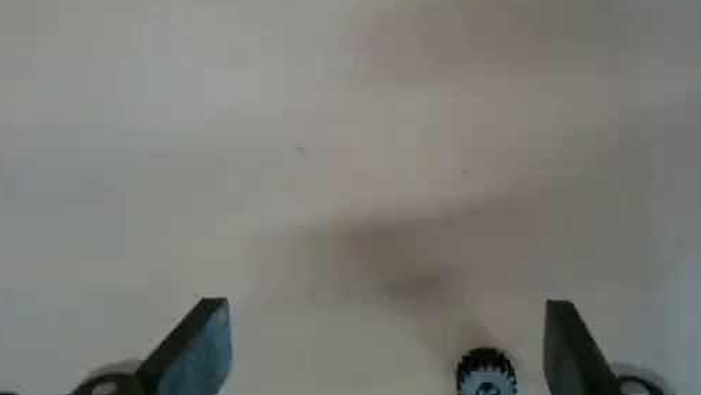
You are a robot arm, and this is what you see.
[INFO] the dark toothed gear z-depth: 7 inches
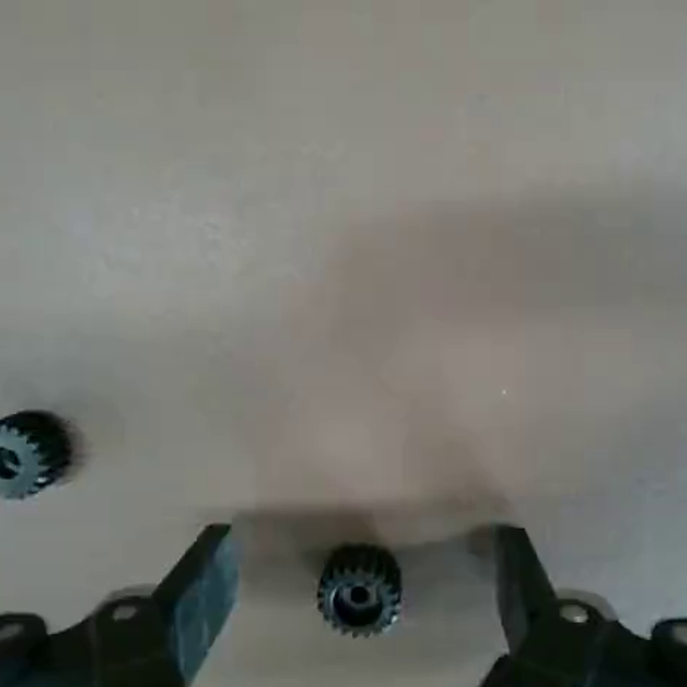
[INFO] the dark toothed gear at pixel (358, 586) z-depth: 6 inches
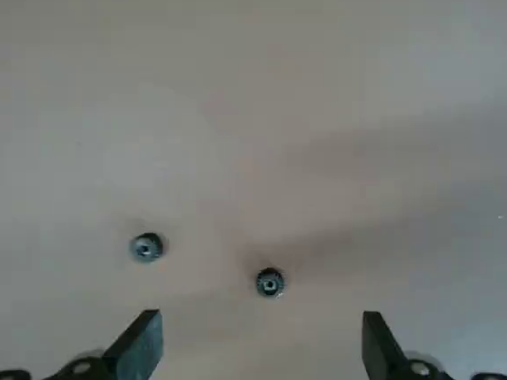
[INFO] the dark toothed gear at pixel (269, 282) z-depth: 10 inches
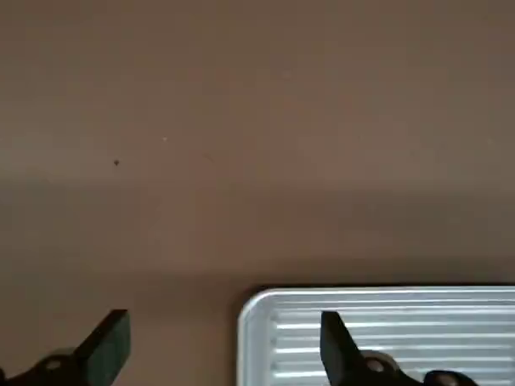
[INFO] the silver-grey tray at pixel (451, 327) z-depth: 10 inches
